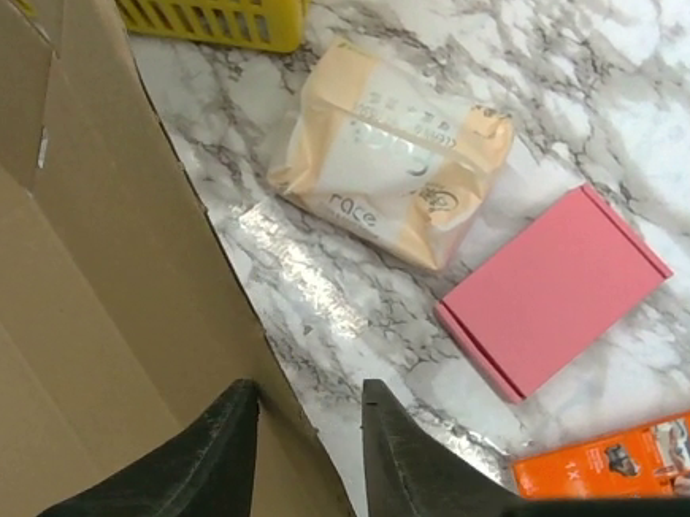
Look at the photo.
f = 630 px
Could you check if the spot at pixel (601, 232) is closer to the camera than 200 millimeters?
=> Nope
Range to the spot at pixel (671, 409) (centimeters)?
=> 39.6 centimeters
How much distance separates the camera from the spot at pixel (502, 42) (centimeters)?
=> 47.1 centimeters
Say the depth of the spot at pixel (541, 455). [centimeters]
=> 37.2 centimeters
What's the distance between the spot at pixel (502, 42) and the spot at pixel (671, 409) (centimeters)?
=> 28.3 centimeters
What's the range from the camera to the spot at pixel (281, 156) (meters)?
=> 0.399 meters
